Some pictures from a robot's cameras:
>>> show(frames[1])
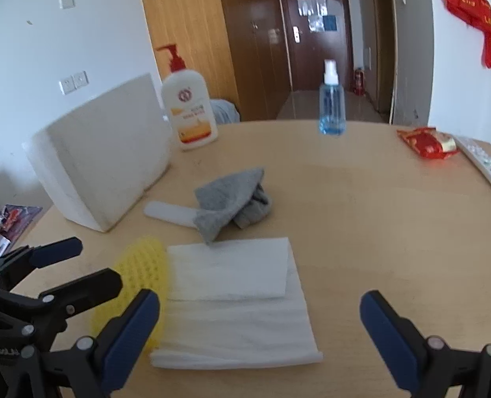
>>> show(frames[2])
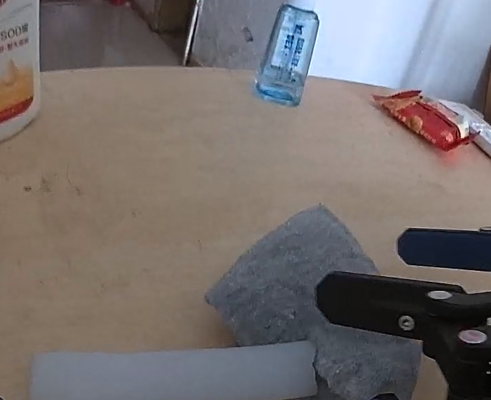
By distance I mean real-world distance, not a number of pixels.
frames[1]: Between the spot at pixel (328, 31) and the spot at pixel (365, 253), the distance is 398 cm.
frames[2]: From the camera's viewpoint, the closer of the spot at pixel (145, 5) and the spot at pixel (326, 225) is the spot at pixel (326, 225).
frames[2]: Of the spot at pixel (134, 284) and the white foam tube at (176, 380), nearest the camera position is the white foam tube at (176, 380).
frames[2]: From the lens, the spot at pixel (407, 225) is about 28 cm away.
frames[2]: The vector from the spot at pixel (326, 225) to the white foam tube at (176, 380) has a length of 10 cm.
